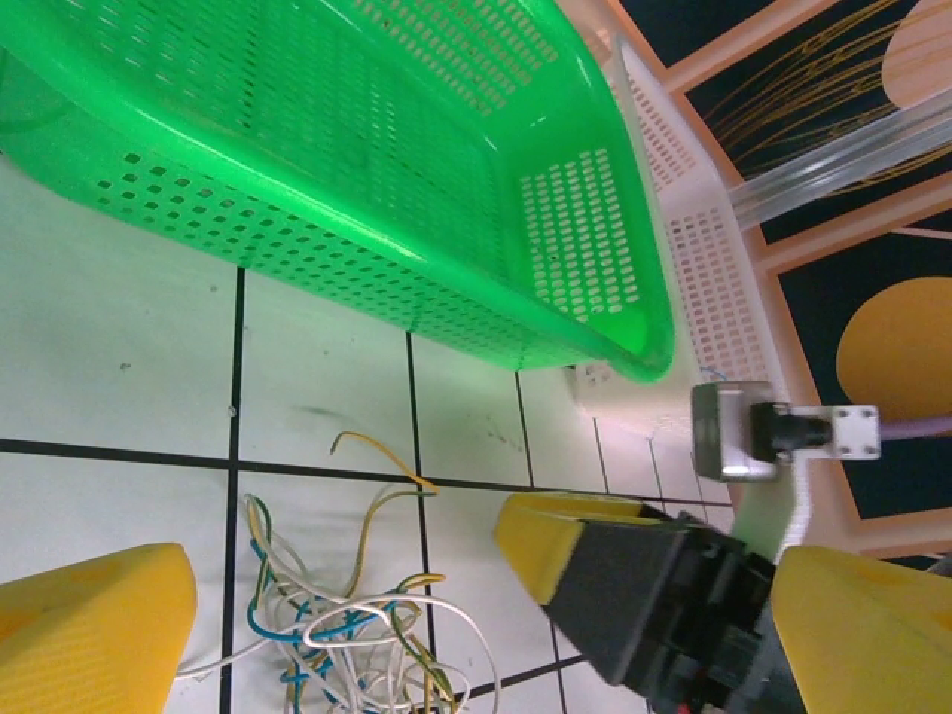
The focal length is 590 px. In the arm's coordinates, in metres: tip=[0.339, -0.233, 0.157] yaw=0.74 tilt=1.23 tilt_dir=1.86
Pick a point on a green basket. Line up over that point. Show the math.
Green basket: pixel (418, 162)
Going straight down, the gripper lands at: (97, 637)
Gap right in the picture: about 0.097 m
Gap up in the picture: about 0.287 m
Picture right, in the arm's axes = (cos(yaw), sin(yaw)) = (cos(0.74), sin(0.74)) = (0.738, 0.674)
Picture up, in the arm's axes = (-sin(yaw), cos(yaw)) = (-0.674, 0.738)
Move = gap right * picture right + gap up * picture up = 0.097 * (0.738, 0.674) + 0.287 * (-0.674, 0.738) = (-0.122, 0.277) m
Goal = tip + move = (0.339, -0.233) + (-0.122, 0.277) = (0.217, 0.044) m
Distance to move = sqrt((-0.122)^2 + 0.277^2) = 0.303 m
Lined up already (within 0.02 m)? 0.303 >= 0.02, so no
